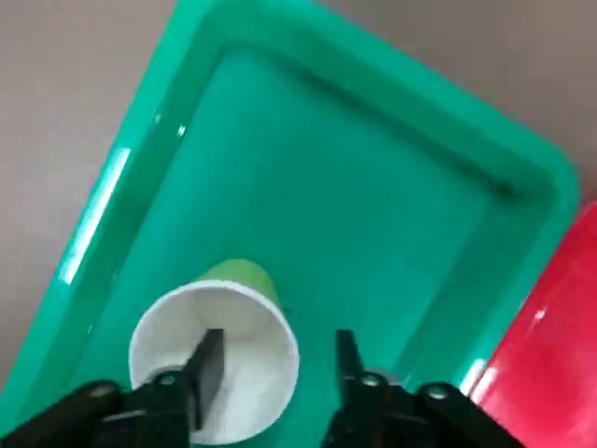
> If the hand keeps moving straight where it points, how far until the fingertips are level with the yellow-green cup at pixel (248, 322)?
roughly 2.2 in
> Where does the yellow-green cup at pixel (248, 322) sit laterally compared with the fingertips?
left 0.9 in
